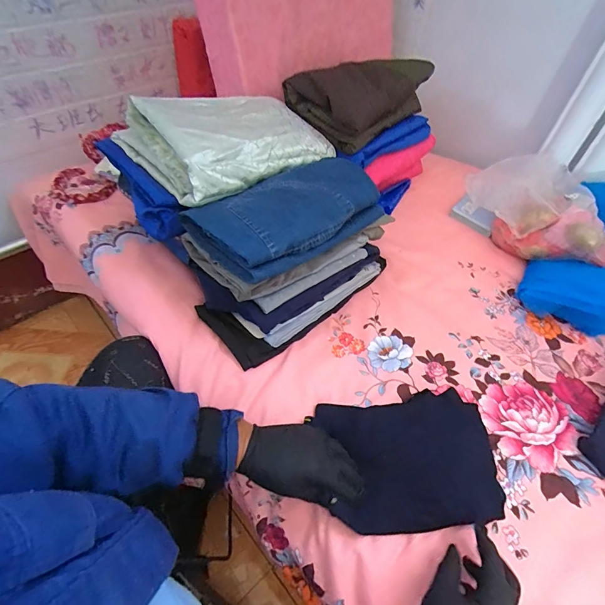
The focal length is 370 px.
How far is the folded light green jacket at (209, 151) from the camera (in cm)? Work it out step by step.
Edge pixels: (123, 150), (335, 150)
Real size ≈ 36.1 cm
Size in the image = 335 - 123 = 212 px
Distance from the camera = focal length * real size / size in the image = 370 * 36.1 / 212 = 63.0 cm
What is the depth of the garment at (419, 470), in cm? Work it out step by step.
Edge pixels: (329, 511), (501, 488)
Real size ≈ 21.2 cm
Size in the image = sqrt((501 - 329)^2 + (511 - 488)^2) = 174 px
Distance from the camera = focal length * real size / size in the image = 370 * 21.2 / 174 = 45.1 cm
